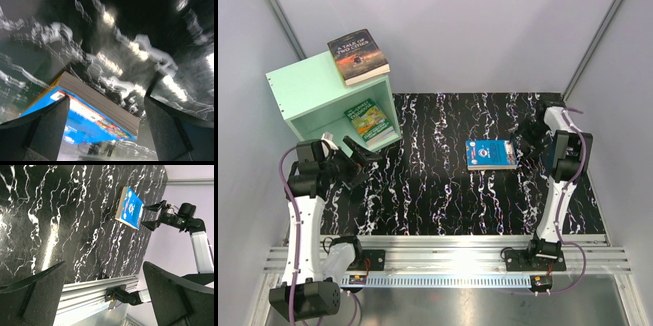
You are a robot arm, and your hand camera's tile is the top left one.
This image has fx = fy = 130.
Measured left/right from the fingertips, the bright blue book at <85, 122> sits 1.2 inches left.
